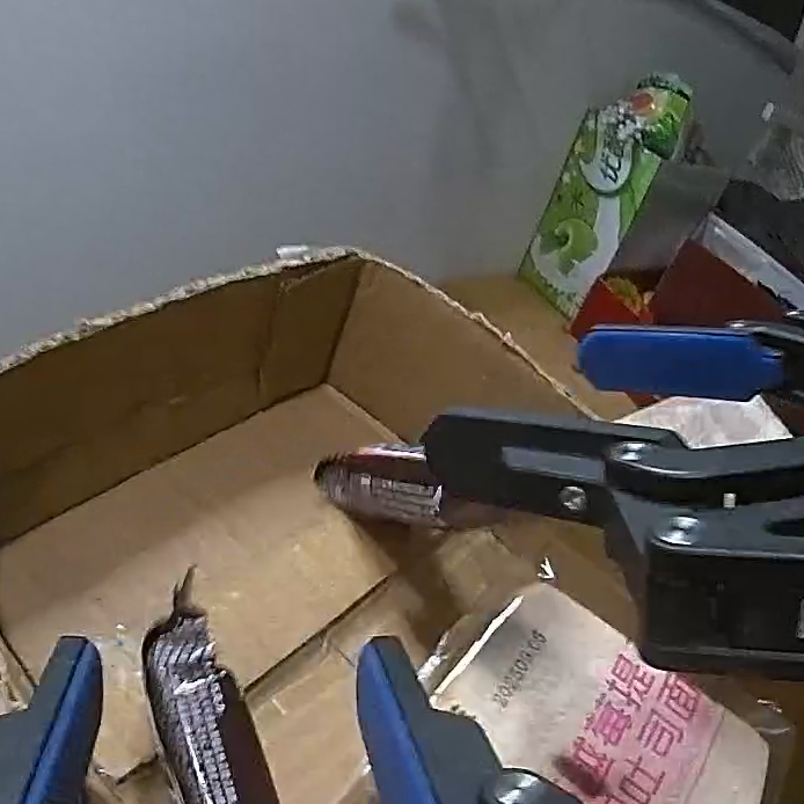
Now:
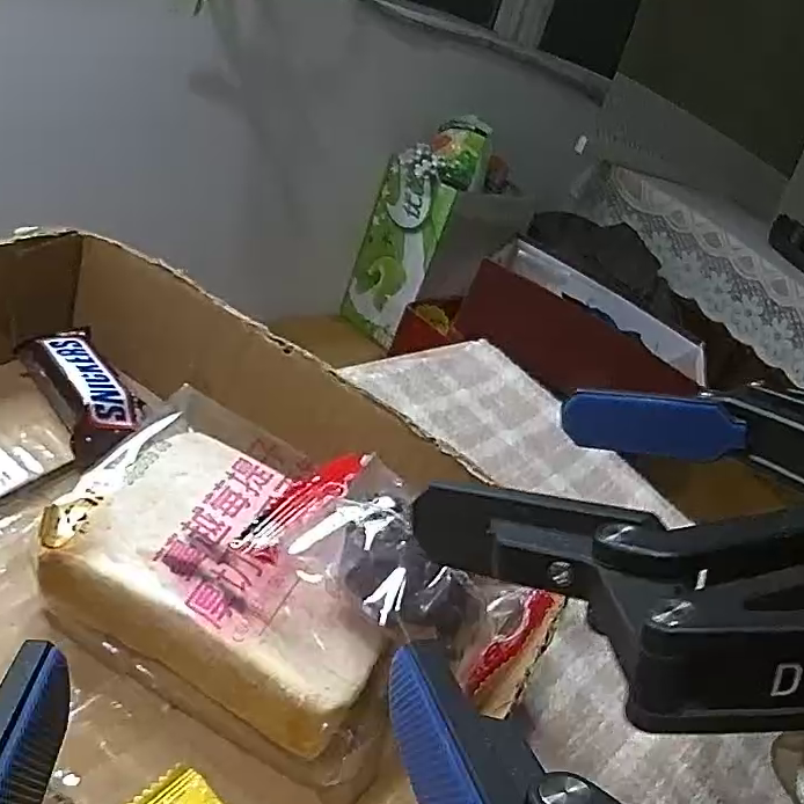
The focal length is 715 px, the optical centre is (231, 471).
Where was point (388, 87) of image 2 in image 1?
[592, 37]
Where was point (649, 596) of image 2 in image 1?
on the gripper
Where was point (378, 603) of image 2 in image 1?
out of view
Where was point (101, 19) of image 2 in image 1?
out of view
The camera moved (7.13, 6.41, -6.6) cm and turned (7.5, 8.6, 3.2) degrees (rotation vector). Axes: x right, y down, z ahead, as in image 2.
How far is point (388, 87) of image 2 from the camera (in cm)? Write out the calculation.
Same point in image 1: (592, 37)
Lens distortion: too large to triangulate
Estimated depth ≈ 72.2 cm
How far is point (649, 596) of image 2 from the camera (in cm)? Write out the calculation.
Same point in image 1: it moves with the camera, so can't triangulate
Estimated depth ≈ 9.1 cm
